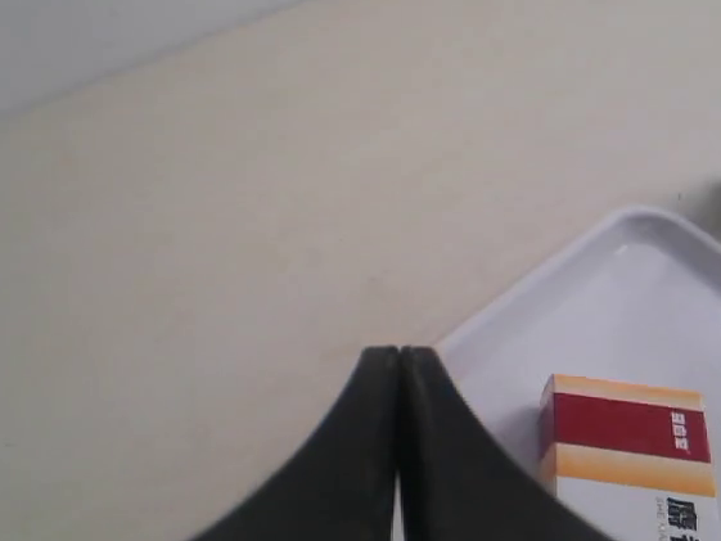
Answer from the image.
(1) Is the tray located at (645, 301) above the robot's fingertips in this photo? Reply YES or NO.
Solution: YES
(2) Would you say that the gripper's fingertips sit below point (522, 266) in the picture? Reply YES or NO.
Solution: YES
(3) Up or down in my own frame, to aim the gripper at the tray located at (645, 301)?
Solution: down
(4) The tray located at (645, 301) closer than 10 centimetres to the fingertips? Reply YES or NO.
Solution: NO
